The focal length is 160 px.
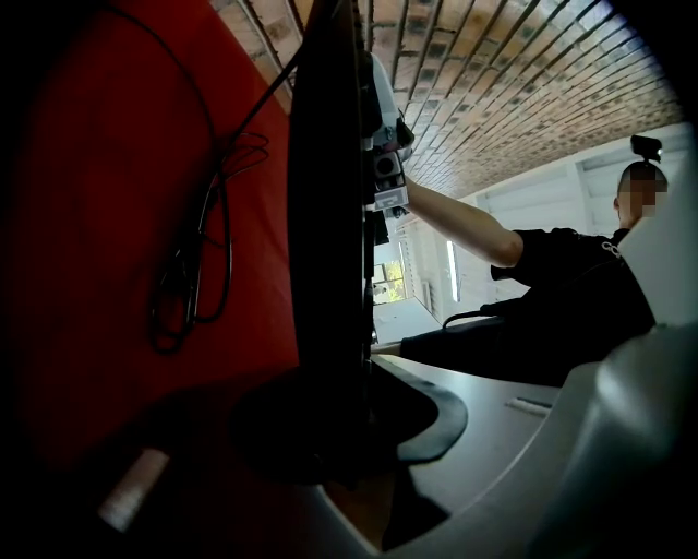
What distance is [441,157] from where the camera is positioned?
0.742 m

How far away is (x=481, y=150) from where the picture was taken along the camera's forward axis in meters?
0.627

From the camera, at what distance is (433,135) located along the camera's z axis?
524 millimetres

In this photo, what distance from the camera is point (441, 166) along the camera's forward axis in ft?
2.843

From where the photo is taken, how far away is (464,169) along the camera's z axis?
93.4 cm

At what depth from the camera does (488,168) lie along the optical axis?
90.1 centimetres

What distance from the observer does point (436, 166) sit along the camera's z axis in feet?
2.818

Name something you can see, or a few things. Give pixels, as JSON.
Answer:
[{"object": "thin dark cable", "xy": [195, 250]}]
